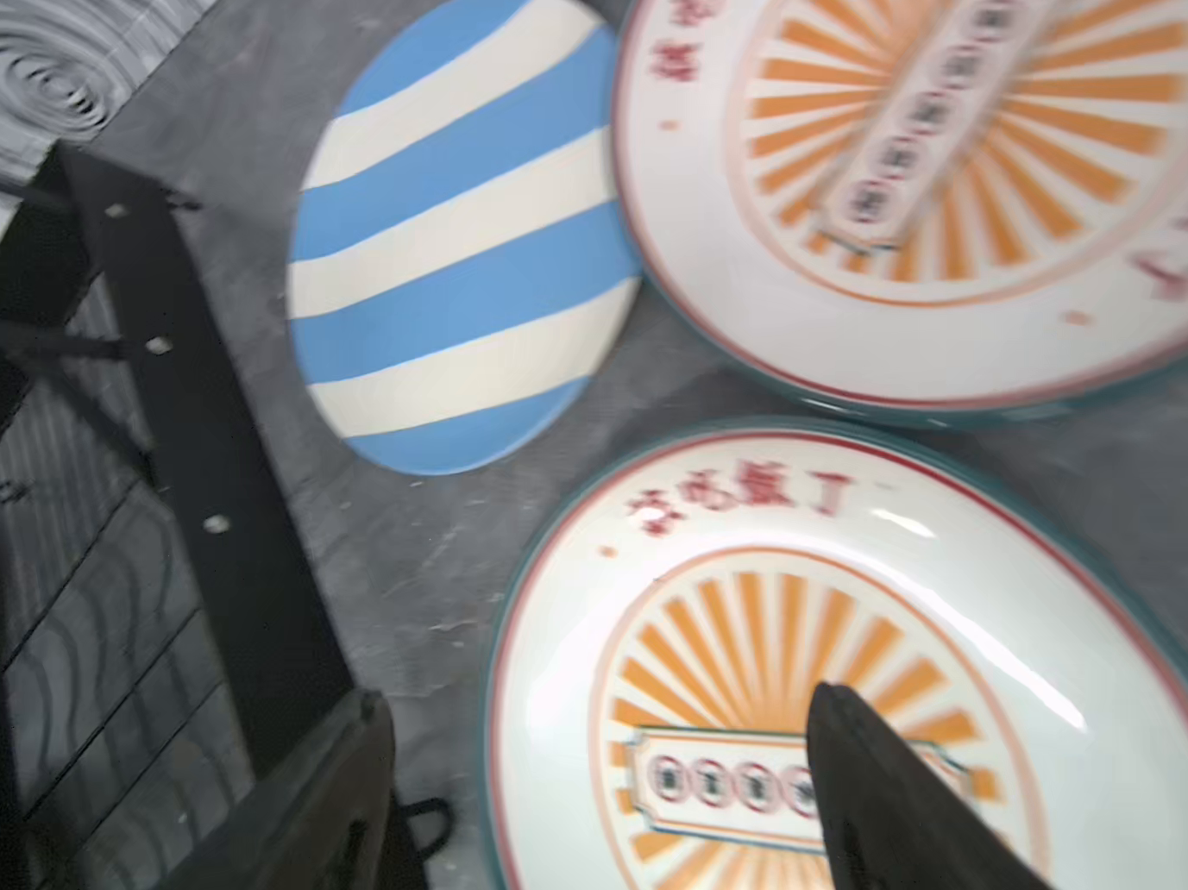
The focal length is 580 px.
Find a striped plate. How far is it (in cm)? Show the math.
Location: (462, 271)
Edges: (434, 11), (480, 464)
Size in the image = √((480 - 434)² + (464 - 11)²) = 455 px
True size ≈ 20.3 cm
Distance from the camera = focal length · true size / size in the image = 580 · 20.3 / 455 = 25.9 cm
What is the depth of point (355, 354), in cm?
28.0
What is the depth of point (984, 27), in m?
0.172
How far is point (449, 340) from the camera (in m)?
0.255
